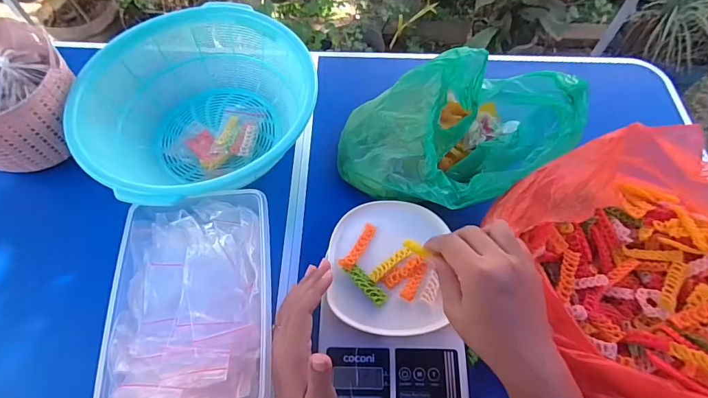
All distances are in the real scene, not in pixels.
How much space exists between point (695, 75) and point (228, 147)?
65.19 inches

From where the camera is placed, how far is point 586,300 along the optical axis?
1.311 ft

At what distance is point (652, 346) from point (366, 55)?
566 millimetres

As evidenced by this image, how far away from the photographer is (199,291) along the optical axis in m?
0.408

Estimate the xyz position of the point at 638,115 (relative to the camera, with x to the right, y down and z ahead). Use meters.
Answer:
(0.484, -0.142, 0.652)

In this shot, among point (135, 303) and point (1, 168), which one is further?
point (1, 168)

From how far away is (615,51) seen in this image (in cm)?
135.5

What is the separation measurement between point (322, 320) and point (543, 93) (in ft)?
1.326

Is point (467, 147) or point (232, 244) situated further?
point (467, 147)

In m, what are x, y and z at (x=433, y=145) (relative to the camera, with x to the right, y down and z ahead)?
(0.098, -0.067, 0.475)

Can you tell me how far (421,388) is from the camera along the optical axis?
40.6cm

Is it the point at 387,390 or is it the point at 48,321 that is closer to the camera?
the point at 387,390

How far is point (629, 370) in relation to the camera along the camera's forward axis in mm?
351

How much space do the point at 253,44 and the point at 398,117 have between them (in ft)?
0.838

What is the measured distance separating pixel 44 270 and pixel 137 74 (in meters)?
0.287

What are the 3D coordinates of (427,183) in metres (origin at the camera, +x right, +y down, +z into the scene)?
(0.090, -0.019, 0.472)

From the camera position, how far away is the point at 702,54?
126.5 centimetres

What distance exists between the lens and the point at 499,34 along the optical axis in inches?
54.36

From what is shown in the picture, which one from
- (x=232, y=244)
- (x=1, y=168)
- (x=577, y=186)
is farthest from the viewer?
(x=1, y=168)

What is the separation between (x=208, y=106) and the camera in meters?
0.600

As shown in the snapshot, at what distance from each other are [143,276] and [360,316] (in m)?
0.237

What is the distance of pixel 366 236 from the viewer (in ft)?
1.497

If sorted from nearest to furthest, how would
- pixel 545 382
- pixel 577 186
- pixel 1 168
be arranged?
1. pixel 545 382
2. pixel 577 186
3. pixel 1 168
